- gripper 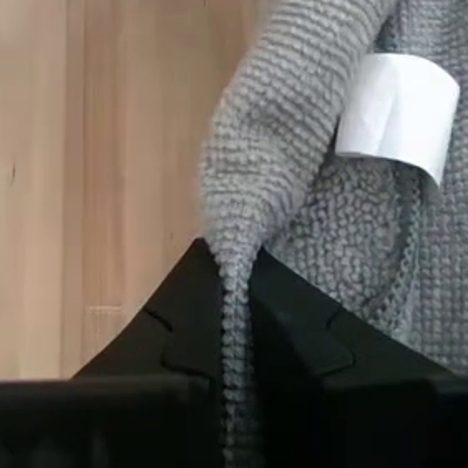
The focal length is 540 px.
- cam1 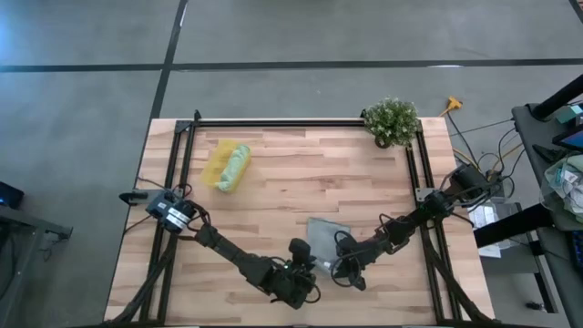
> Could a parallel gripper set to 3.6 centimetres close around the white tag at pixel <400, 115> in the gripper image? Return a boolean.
true
